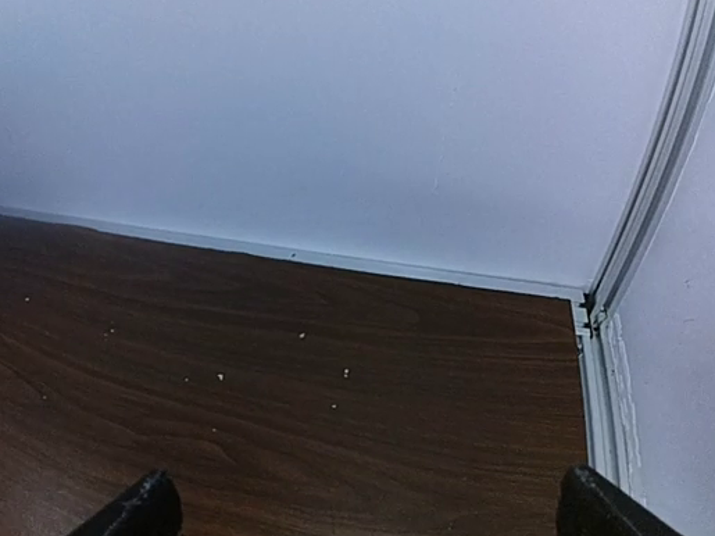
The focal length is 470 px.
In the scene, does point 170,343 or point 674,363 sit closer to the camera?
point 674,363

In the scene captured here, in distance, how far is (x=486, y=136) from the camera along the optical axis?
0.410 metres

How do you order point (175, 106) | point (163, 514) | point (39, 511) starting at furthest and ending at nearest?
1. point (175, 106)
2. point (39, 511)
3. point (163, 514)

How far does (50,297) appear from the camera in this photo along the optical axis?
0.468 metres

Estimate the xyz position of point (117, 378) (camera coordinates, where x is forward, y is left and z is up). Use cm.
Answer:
(39.7, 22.6, -10.5)

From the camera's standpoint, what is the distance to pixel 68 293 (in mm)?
474

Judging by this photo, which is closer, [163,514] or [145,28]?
[163,514]

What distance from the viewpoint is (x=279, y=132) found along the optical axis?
1.486ft

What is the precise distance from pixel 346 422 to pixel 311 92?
29.5cm

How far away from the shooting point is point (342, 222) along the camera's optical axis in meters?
0.512

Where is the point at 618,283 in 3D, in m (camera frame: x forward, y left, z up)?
(0.455, -0.281, -0.019)

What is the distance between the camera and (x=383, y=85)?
0.399 metres

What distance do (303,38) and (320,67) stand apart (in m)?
0.031

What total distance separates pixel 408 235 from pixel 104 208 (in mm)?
410

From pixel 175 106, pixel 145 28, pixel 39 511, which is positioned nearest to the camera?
pixel 39 511

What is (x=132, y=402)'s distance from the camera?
381mm

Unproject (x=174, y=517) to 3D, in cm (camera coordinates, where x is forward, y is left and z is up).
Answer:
(9.1, 4.1, -5.7)

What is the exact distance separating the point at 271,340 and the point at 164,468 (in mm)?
157

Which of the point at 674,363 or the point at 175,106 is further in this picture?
the point at 175,106

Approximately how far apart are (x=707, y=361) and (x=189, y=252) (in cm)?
52.7

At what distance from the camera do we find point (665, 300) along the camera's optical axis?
14.28 inches

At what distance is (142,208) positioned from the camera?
56.3 centimetres

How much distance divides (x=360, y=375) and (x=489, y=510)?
0.529 ft
